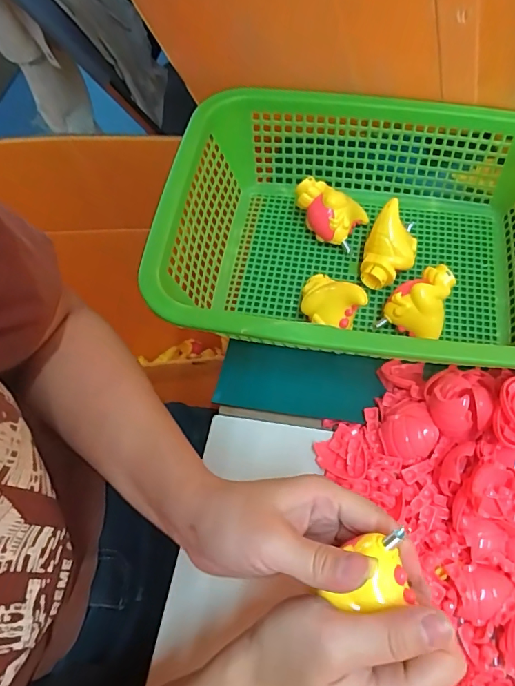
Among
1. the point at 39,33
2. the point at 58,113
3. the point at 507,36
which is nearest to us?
the point at 507,36

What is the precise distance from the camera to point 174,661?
0.309m

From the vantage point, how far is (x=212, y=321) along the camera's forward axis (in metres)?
0.339

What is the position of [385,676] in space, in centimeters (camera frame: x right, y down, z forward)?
(6.2, 15.9, 19.5)

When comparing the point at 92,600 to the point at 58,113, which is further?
the point at 58,113

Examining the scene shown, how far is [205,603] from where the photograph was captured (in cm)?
32.5

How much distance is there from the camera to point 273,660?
209 millimetres

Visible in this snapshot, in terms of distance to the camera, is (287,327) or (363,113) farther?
(363,113)

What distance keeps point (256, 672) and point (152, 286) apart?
25.7 cm

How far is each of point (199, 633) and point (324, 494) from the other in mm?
161

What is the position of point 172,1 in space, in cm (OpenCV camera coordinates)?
(-6.9, -30.3, 44.1)

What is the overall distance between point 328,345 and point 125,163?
503mm

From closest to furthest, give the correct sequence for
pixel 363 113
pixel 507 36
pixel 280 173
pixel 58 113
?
pixel 507 36
pixel 363 113
pixel 280 173
pixel 58 113

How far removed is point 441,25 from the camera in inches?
14.55

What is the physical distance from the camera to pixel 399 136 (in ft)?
1.461

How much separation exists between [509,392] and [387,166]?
27.9 centimetres

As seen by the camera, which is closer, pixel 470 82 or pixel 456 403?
pixel 456 403

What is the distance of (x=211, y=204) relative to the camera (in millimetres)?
456

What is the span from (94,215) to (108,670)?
63.3 centimetres

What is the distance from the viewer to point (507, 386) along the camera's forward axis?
0.306 metres

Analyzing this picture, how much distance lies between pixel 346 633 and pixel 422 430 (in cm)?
17.3

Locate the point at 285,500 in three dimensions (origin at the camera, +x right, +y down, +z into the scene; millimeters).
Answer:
(18, 90, 244)

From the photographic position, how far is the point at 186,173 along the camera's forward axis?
1.378 ft
